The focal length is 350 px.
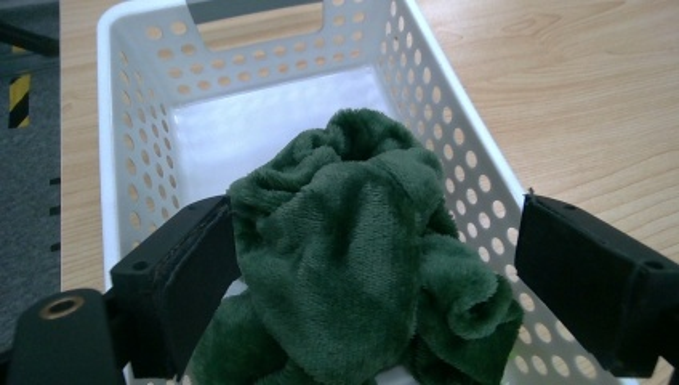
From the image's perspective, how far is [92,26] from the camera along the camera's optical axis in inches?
11.08

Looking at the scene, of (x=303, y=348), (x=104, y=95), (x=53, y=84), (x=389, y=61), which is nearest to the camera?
(x=303, y=348)

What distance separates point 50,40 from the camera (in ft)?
3.219

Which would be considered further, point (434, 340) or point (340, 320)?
point (434, 340)

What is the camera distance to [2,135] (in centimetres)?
91.4

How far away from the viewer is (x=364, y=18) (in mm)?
232

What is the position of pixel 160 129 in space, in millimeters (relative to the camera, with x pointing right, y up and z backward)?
(-113, 40, -218)

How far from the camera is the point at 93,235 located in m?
0.212

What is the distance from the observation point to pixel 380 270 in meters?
0.122

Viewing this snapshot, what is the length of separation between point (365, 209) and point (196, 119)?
0.170 metres

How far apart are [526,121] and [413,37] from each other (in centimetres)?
11.9

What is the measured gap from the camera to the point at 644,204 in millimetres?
235

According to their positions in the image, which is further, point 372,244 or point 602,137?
point 602,137

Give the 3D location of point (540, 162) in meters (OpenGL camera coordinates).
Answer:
(0.142, 0.021, -0.245)

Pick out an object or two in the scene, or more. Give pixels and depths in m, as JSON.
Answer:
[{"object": "cloth", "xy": [353, 247], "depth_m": 0.125}, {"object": "basket floor", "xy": [265, 121], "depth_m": 0.247}]

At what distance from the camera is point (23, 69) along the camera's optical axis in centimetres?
99.6

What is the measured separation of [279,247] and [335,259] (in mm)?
22

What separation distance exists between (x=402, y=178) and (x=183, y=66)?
6.67 inches
